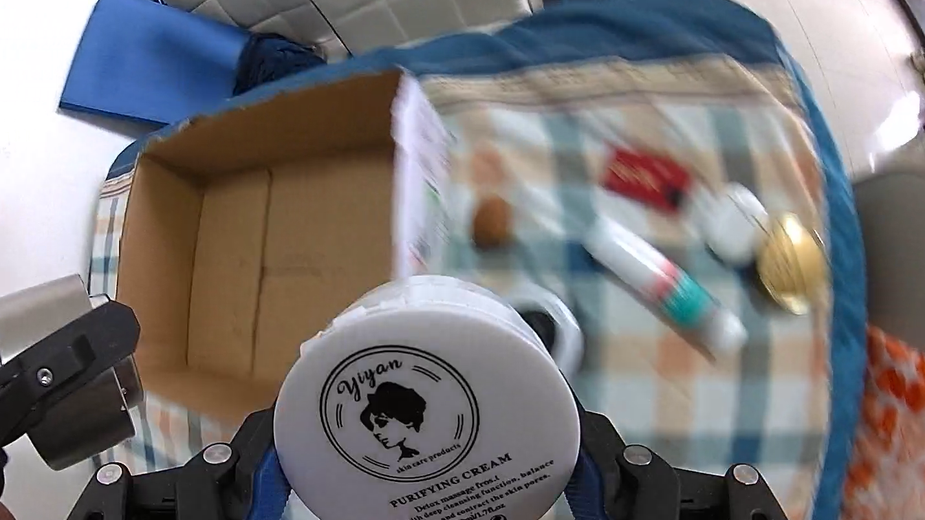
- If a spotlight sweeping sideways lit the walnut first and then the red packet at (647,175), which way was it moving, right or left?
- right
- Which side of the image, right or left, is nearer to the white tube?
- right
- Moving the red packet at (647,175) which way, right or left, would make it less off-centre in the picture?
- left
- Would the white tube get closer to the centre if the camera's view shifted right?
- yes
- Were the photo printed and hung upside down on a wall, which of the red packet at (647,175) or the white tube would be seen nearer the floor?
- the red packet
